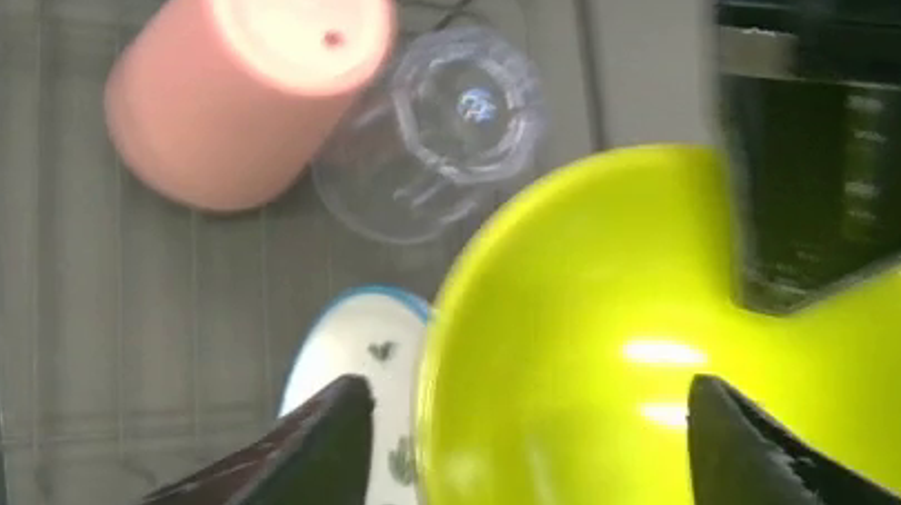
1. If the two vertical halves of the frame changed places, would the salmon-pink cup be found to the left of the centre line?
no
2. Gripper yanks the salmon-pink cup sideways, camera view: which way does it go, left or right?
right
